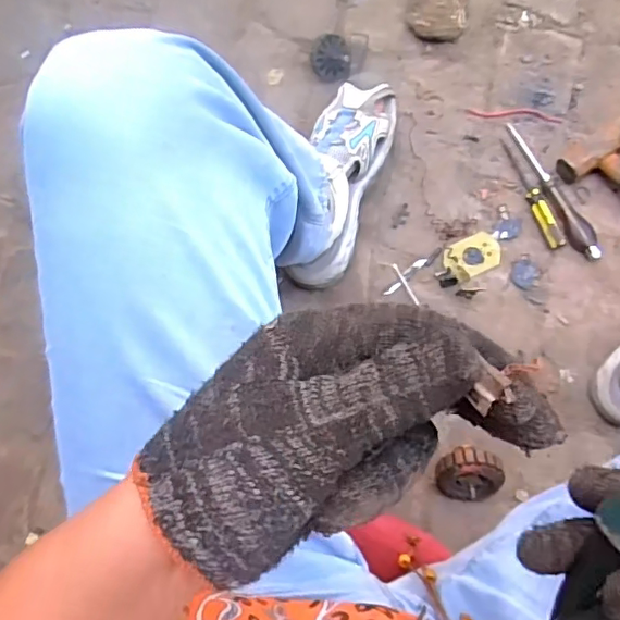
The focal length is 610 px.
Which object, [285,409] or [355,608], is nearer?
[285,409]

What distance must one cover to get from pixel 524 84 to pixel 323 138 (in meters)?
0.307

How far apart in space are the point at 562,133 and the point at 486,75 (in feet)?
0.422

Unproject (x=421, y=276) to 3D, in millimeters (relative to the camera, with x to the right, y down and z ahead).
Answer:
(146, -43, 793)

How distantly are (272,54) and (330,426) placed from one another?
2.420 feet

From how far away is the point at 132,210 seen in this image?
0.974 ft

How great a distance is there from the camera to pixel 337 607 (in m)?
0.363

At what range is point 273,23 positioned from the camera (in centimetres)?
82.8

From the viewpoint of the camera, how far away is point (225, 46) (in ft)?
2.650

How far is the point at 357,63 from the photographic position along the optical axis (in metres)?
0.809

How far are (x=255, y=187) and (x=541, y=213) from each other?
536 mm

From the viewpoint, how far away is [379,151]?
74.3 centimetres

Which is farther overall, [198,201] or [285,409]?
[198,201]

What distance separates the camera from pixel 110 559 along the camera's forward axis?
0.194m

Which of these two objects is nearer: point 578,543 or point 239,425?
point 239,425

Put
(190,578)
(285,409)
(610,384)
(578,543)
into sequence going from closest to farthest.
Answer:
(285,409)
(190,578)
(578,543)
(610,384)

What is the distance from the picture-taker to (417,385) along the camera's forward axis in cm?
19.0

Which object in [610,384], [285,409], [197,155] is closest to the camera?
[285,409]

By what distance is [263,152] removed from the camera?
35.9 cm

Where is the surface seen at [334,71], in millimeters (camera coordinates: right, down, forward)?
(33, -319, 810)

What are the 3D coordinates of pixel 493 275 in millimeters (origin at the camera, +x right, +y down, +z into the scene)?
(240, -45, 794)

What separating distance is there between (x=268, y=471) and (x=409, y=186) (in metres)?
0.673

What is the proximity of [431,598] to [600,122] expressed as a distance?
2.197 feet
